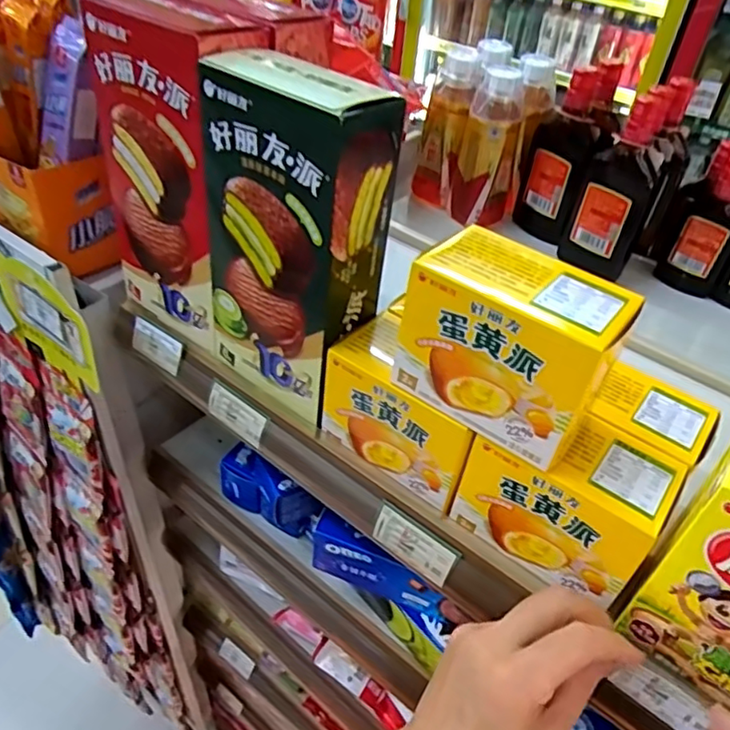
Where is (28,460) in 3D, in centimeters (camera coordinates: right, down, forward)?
(-38.0, 10.8, 68.1)

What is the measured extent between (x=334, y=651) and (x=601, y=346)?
0.488m

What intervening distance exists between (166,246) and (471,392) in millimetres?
259

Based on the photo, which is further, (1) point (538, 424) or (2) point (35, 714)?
(2) point (35, 714)

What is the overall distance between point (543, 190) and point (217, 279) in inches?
19.26

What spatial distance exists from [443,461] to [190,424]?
1.303 ft

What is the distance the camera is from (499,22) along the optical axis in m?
2.090

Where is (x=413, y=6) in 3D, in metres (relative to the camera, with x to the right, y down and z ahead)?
(0.167, -1.241, 2.087)

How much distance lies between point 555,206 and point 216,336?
0.483 m

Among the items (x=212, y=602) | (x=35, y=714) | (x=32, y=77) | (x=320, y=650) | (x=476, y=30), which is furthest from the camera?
(x=476, y=30)

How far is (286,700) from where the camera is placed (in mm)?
826

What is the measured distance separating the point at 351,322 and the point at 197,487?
0.372m

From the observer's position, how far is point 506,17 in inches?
81.05

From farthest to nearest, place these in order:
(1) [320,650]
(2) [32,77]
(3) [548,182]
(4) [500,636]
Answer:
1. (3) [548,182]
2. (1) [320,650]
3. (2) [32,77]
4. (4) [500,636]

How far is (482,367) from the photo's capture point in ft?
1.053

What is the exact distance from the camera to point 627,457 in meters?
0.345

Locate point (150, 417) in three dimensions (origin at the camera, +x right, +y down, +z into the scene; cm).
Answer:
(-23.5, 5.7, 66.1)

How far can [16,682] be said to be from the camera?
1415 mm

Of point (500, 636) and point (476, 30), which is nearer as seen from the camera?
point (500, 636)

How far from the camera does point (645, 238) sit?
0.757m

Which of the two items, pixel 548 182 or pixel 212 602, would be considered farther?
pixel 212 602

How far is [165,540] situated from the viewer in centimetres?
78.0

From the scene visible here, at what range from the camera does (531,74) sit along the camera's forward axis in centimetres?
73.9
